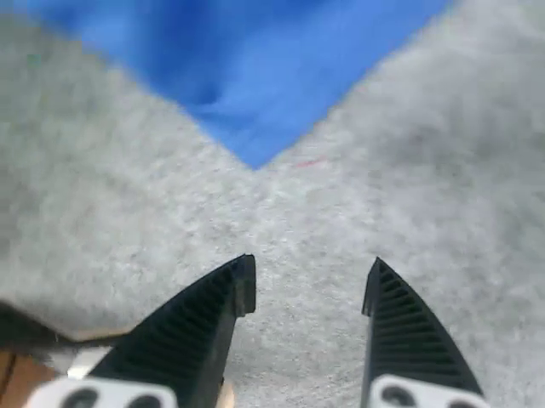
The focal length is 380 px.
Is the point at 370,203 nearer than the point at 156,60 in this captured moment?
No

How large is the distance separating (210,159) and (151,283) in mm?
94

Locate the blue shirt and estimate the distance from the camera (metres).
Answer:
(256, 59), 0.158 metres

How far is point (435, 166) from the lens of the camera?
0.580 feet

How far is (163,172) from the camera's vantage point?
0.625 feet

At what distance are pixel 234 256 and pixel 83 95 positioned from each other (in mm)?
109

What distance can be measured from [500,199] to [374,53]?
0.306 feet

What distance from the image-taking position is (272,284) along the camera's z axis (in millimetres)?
223

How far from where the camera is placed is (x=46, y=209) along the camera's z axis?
0.21 meters

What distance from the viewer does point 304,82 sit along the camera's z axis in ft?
0.53

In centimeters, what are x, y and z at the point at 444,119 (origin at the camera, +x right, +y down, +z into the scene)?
(7.1, -3.7, 16.6)

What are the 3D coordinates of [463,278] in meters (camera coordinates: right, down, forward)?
(0.100, 0.040, 0.209)

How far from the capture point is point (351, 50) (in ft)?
0.50

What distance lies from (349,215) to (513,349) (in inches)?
5.57

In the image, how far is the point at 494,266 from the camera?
203 millimetres

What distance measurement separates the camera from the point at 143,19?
0.15 m

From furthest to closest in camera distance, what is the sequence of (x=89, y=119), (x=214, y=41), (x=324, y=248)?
(x=324, y=248), (x=89, y=119), (x=214, y=41)
